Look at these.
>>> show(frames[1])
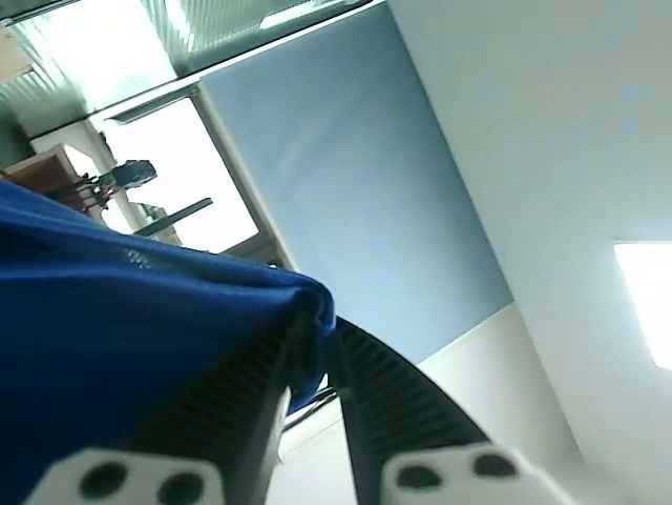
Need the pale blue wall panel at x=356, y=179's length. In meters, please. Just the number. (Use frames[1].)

1.85

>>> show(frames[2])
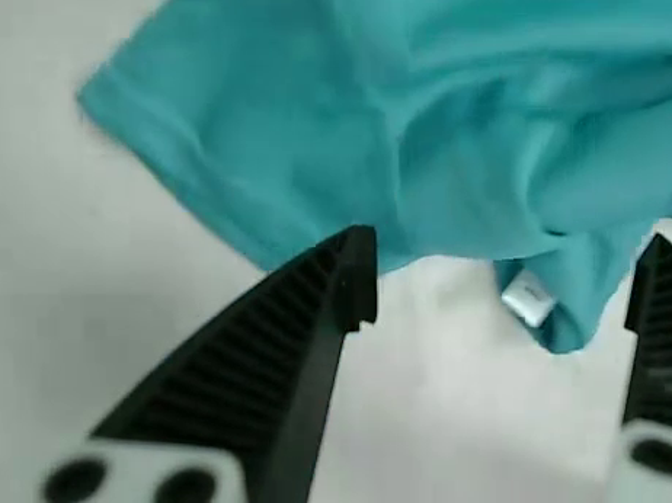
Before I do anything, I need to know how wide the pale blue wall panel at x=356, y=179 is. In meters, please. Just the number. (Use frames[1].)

1.03

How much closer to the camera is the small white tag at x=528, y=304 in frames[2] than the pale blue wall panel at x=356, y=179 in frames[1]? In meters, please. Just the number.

2.32

